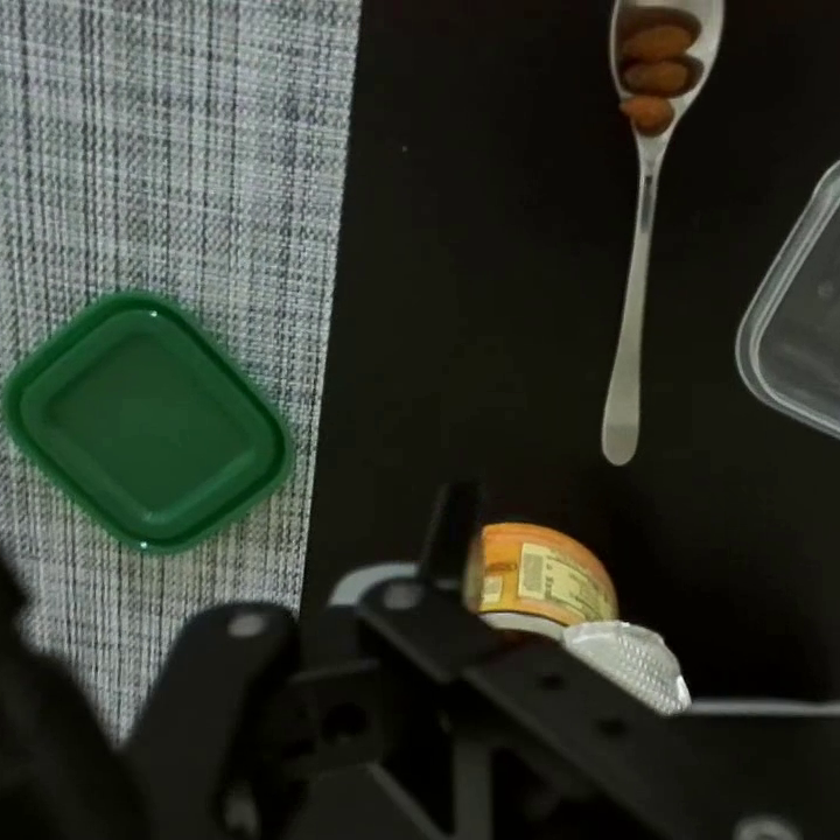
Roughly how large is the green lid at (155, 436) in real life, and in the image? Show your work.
Actual span ≈ 9.2 cm
Edges: (57, 332), (234, 520)
Span in the image = √((234 - 57)² + (520 - 332)²) = 258 px
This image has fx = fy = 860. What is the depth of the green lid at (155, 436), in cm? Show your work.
Depth = focal length · actual span / span in the image = 860 · 9.2 / 258 = 30.7 cm
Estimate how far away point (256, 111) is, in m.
0.278
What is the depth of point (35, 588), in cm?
35.6
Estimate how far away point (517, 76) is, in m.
0.273
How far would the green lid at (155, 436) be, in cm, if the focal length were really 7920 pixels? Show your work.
Depth = focal length · actual span / span in the image = 7920 · 9.2 / 258 = 282.4 cm
